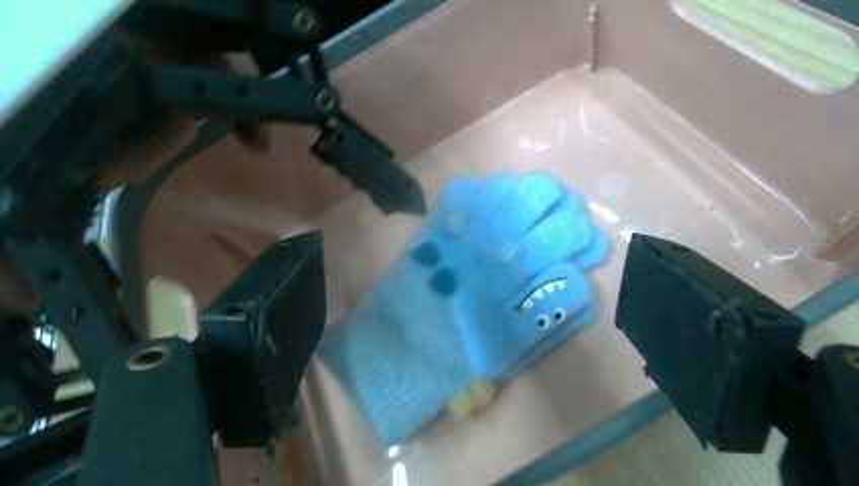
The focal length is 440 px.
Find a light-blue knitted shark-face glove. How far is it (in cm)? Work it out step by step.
Position in the image: (481, 298)
Endpoints: (339, 378), (583, 208)
Size in pixels = √((583 − 339)² + (378 − 208)²) = 297 px
Real size ≈ 13.1 cm
Depth = focal length × real size / size in pixels = 440 × 13.1 / 297 = 19.4 cm
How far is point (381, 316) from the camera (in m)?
0.189
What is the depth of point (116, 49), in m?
0.106
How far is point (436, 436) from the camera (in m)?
0.188
